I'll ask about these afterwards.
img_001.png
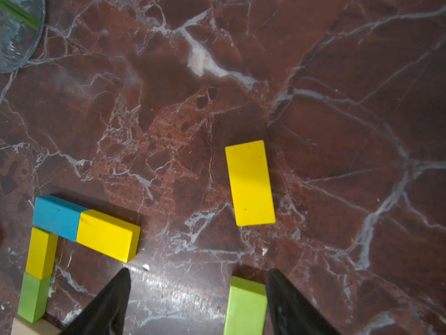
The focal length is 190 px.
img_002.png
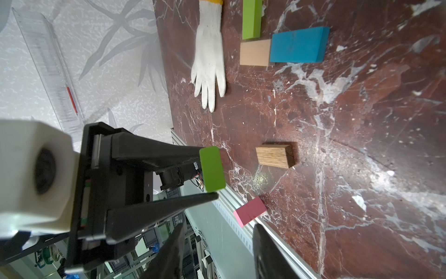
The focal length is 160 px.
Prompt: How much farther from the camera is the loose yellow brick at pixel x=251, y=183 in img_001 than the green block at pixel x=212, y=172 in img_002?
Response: 3.7 centimeters

